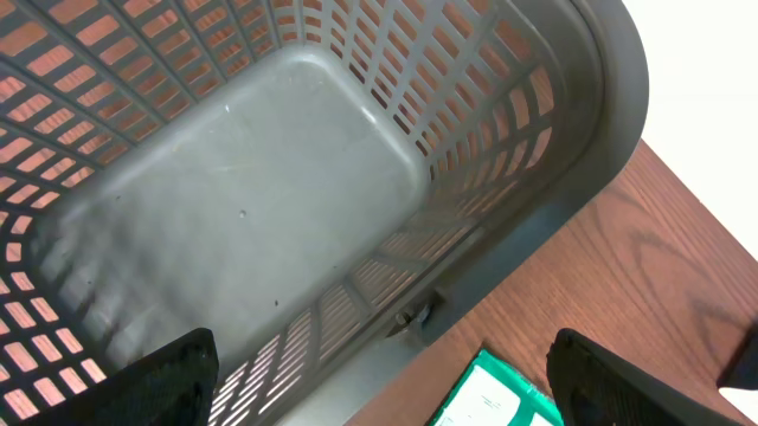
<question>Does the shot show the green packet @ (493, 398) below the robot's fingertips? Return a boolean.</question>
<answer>True</answer>
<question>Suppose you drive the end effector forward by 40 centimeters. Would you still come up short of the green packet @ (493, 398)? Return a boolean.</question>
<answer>False</answer>
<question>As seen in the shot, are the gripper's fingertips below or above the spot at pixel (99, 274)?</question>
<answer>Below</answer>
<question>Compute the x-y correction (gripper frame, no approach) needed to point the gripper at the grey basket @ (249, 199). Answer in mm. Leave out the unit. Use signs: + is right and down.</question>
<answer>(-140, 93)</answer>
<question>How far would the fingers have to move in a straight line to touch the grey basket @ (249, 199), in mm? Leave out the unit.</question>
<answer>344</answer>
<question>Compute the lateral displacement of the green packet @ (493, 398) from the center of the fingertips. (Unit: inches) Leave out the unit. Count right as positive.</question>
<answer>4.7</answer>
